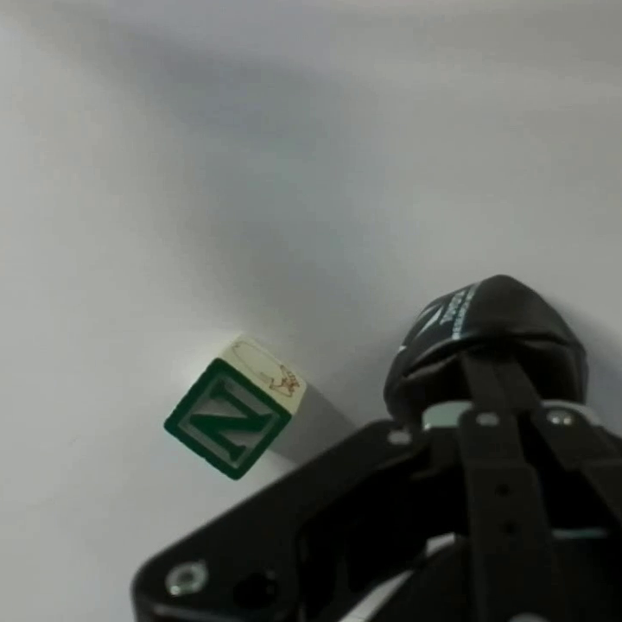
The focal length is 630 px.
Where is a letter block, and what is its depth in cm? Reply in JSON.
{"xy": [229, 418], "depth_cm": 18.9}
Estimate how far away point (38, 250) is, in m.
0.212
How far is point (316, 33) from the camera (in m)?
0.195
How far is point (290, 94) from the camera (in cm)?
19.9
